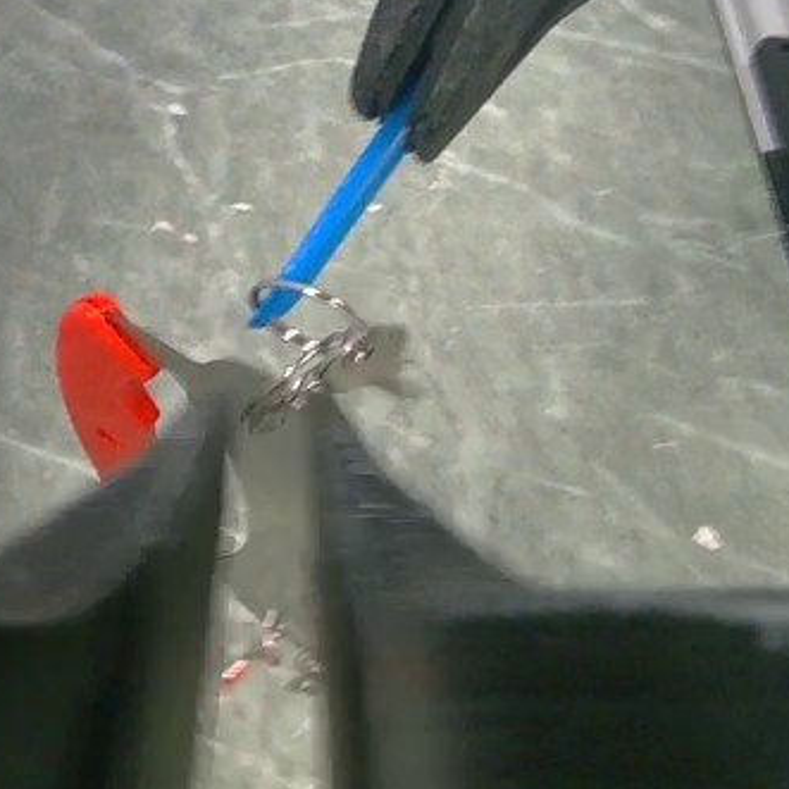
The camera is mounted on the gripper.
Euclidean distance, fingertips → the thin blue key?
(a) 31.2 cm (b) 4.8 cm (c) 8.9 cm (d) 16.7 cm
b
